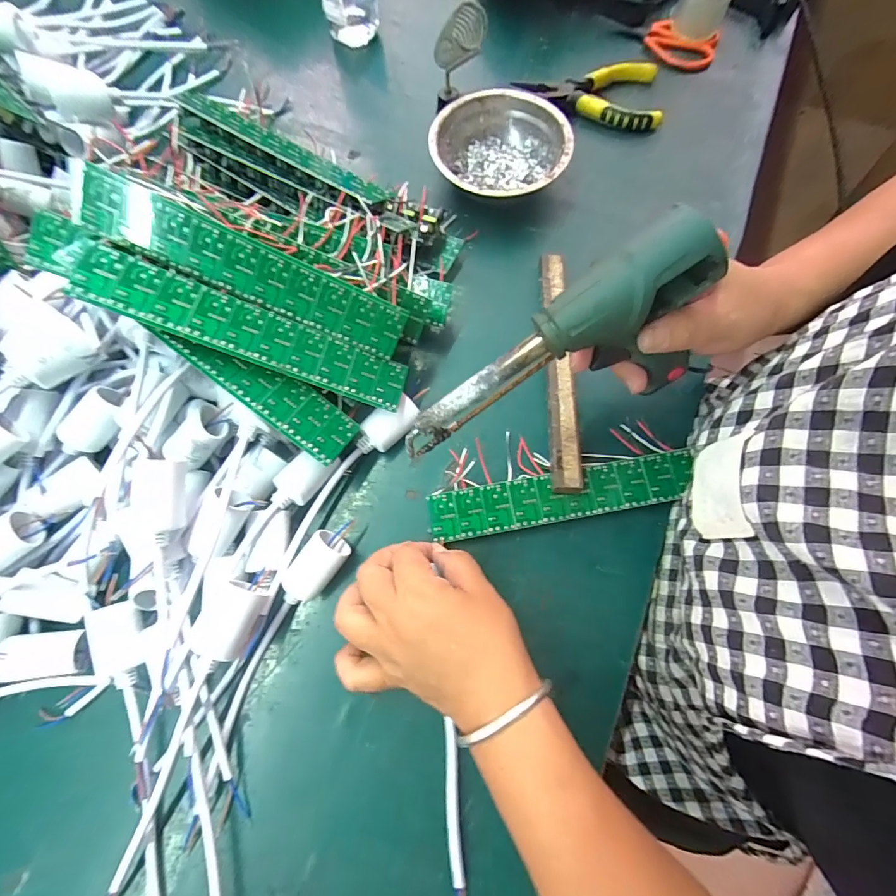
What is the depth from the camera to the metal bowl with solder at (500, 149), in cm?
40.5
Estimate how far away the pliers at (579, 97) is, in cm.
43.7
